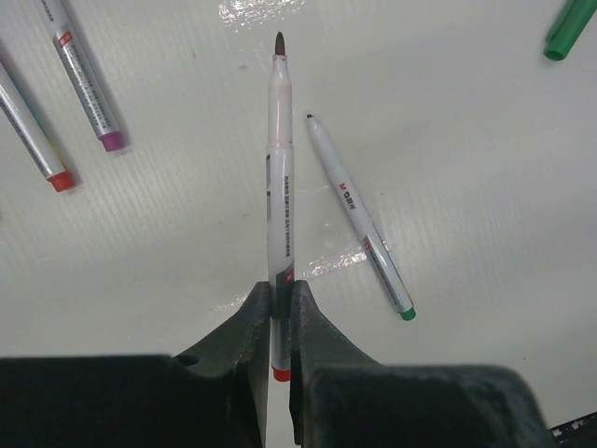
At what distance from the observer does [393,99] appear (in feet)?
0.63

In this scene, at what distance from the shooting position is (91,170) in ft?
0.59

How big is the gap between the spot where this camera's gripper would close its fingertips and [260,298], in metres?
0.03

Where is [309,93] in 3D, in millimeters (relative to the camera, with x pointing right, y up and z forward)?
(3, 68, 186)

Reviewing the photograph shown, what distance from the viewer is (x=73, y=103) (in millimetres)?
174

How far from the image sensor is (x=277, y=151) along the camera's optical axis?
12.8 cm

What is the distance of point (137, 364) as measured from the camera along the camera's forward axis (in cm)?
3.6

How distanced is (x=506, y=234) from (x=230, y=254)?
0.16 m

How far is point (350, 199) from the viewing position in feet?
0.63

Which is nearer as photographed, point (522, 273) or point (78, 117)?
point (78, 117)

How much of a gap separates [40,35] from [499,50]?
9.01 inches

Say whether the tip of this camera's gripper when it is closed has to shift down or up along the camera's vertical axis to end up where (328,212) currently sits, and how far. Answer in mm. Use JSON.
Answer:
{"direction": "up", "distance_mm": 33}

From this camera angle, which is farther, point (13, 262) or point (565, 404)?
point (565, 404)

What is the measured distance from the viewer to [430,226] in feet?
0.69

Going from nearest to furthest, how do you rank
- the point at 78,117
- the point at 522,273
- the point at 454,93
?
the point at 78,117 → the point at 454,93 → the point at 522,273

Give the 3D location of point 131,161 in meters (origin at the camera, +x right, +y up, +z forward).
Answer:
(-0.087, 0.033, 0.182)

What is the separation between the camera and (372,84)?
18.9 cm

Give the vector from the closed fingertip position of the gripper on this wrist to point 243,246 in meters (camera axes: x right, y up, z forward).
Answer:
(-0.024, 0.014, 0.050)

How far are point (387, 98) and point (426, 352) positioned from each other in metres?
0.15

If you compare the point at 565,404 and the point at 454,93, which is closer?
the point at 454,93

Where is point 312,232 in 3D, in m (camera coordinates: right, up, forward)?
(0.005, -0.003, 0.201)

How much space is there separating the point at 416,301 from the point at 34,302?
0.21 m

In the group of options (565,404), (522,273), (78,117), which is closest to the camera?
(78,117)

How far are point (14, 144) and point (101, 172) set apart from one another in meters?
0.04

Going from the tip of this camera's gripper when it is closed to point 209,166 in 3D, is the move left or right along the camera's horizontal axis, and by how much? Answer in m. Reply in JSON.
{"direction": "left", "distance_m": 0.040}

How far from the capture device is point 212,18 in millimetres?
173

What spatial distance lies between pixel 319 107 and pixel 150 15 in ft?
0.30
